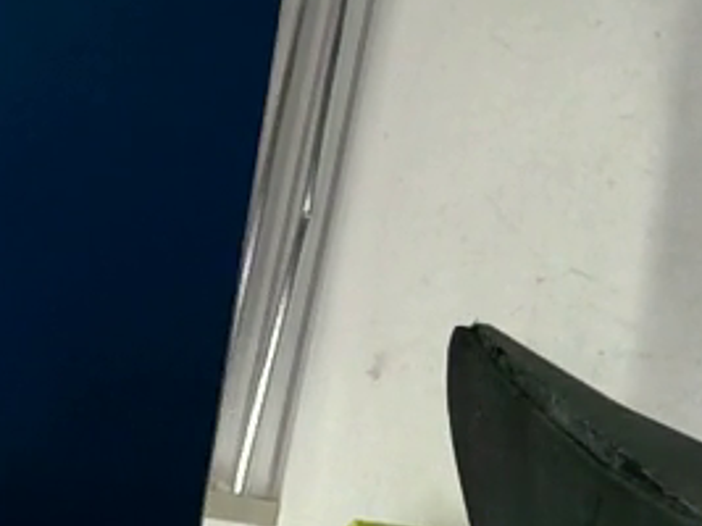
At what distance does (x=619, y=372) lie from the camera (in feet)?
1.387

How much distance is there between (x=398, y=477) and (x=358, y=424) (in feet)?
0.171

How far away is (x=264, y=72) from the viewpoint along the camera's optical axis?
11.7 centimetres

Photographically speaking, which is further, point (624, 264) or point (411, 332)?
point (411, 332)

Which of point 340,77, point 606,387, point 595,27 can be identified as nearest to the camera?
point 606,387

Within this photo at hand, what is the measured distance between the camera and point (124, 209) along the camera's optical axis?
0.109 meters

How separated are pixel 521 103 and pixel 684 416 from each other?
186 millimetres

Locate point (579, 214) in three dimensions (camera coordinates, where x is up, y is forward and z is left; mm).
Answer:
(21, 461, -97)

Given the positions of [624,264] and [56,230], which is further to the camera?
[624,264]

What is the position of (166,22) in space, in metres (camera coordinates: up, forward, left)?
(0.026, 0.111, 0.020)

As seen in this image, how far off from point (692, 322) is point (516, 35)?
0.195m

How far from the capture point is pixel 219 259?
0.374ft

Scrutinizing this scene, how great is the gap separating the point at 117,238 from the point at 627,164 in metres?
0.364

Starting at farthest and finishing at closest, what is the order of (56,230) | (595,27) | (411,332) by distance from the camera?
1. (411,332)
2. (595,27)
3. (56,230)

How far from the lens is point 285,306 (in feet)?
2.223

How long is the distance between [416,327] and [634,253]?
0.502 ft

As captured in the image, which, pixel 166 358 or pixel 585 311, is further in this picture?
pixel 585 311

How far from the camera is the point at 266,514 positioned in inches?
25.26

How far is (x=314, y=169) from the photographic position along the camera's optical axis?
2.243 ft

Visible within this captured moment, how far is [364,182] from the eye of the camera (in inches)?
25.09

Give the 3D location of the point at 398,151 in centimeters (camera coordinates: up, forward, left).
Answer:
(6.5, 61.0, -2.6)

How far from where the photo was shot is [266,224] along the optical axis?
74.0 cm

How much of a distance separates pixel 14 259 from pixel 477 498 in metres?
0.069
